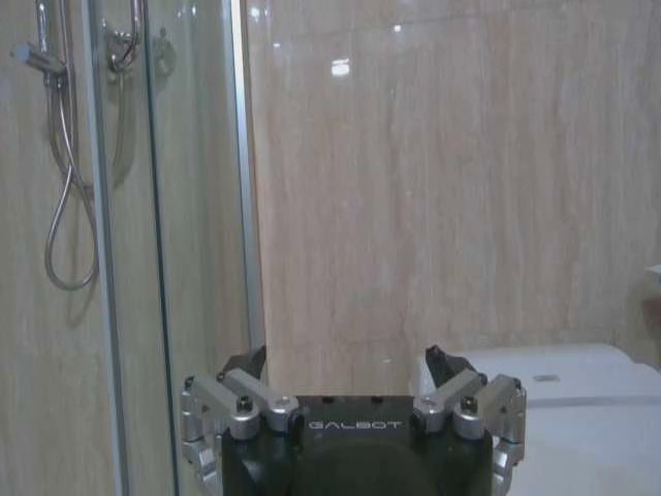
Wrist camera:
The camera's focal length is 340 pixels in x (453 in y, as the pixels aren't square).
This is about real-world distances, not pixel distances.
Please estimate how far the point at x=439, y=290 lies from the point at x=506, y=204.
23 cm
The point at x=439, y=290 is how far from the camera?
85 cm
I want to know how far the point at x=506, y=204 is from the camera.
83 cm
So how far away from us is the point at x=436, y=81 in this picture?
86 cm
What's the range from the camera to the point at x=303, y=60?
88 cm
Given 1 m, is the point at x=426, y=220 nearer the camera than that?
Yes
